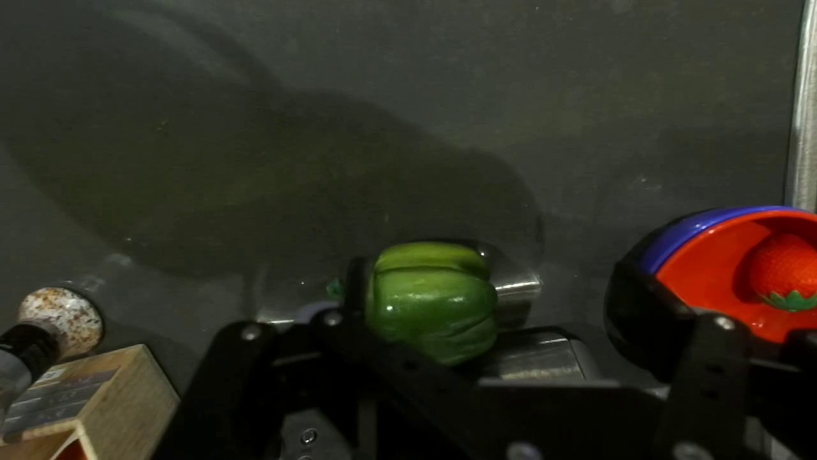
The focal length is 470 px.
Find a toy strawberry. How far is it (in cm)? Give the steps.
Pixel: (784, 257)
Opposite edges: (782, 233), (782, 309)
Size in the image = 309 - 233 = 76 px
Real size: about 5.2 cm
Distance from the camera = focal length * real size / size in the image = 470 * 5.2 / 76 = 32.2 cm
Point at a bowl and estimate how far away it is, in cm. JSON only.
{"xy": [704, 270], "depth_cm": 34.2}
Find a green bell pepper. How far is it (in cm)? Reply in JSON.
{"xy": [432, 292], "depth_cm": 25.9}
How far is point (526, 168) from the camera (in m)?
0.326
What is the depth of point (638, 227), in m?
0.341
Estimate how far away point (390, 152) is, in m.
0.324
